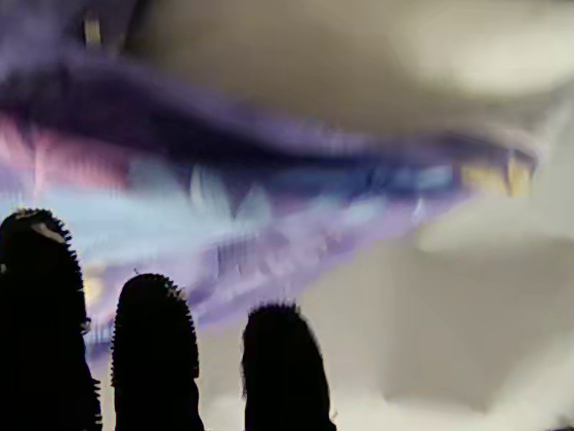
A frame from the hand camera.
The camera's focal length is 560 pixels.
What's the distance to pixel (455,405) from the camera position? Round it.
about 28 in
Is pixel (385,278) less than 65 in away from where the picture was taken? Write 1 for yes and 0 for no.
1
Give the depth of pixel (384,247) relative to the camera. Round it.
about 31 in
